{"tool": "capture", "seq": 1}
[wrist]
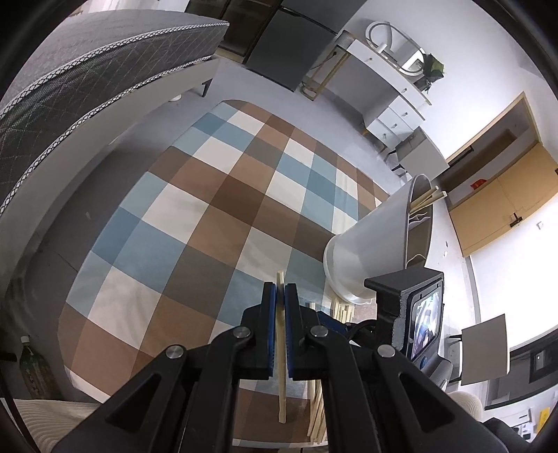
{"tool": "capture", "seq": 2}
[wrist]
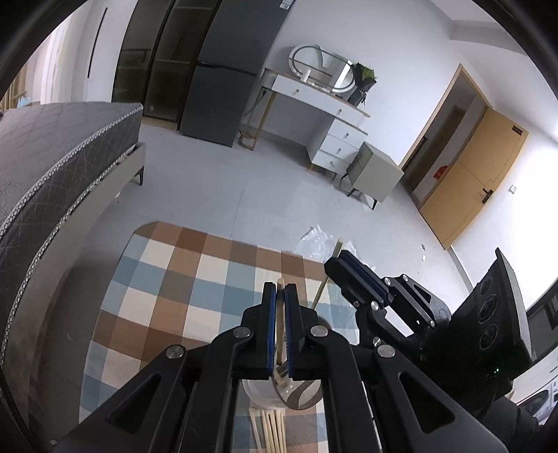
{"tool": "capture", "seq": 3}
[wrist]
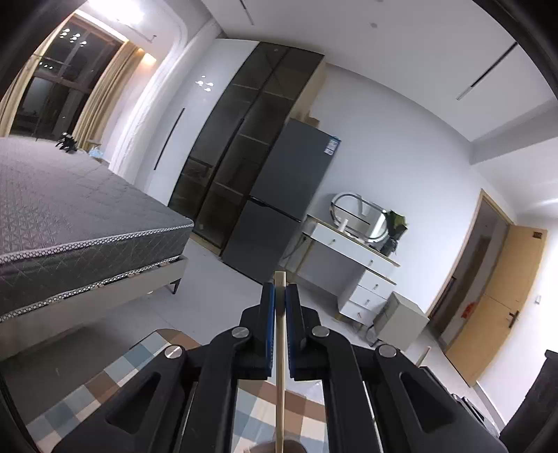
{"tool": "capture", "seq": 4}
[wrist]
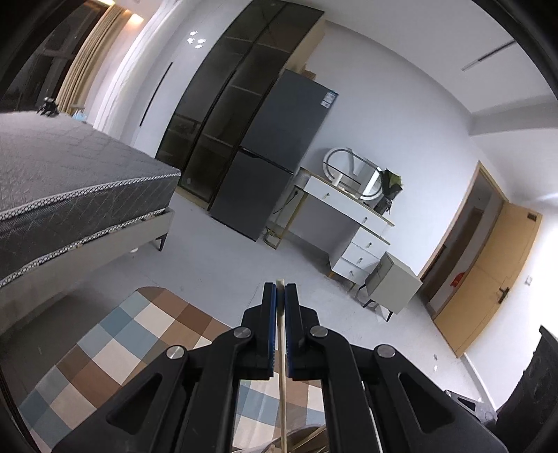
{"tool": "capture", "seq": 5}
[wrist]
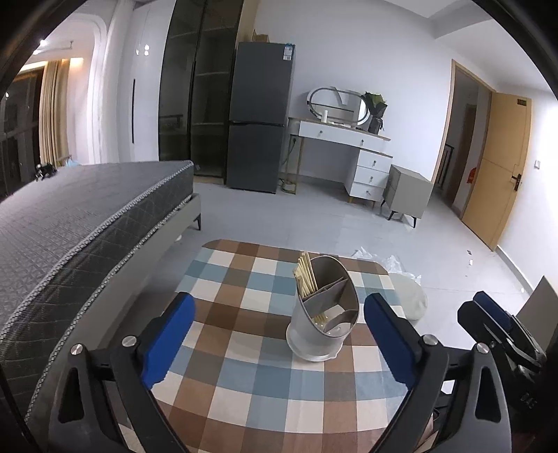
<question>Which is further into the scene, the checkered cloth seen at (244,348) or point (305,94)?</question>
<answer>point (305,94)</answer>
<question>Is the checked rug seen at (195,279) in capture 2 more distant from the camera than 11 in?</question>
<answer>yes</answer>
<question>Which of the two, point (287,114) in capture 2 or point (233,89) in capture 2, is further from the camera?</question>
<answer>point (287,114) in capture 2</answer>
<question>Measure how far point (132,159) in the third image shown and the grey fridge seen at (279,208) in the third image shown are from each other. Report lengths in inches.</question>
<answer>71.0 in</answer>
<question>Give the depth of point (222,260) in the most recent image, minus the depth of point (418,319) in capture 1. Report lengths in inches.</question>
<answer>17.8 in</answer>
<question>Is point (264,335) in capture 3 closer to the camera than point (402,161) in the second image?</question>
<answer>yes</answer>
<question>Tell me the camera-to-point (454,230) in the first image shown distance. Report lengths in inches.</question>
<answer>88.0 in</answer>
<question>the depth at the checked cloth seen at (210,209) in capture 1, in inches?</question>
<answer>10.2 in</answer>
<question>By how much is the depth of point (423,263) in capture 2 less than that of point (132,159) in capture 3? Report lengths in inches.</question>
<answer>11.5 in</answer>
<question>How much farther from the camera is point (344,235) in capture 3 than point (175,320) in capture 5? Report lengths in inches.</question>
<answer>64.6 in</answer>
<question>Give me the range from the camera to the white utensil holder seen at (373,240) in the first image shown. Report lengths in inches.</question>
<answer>8.8 in</answer>
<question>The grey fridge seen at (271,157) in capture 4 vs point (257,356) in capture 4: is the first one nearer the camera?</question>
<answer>no</answer>
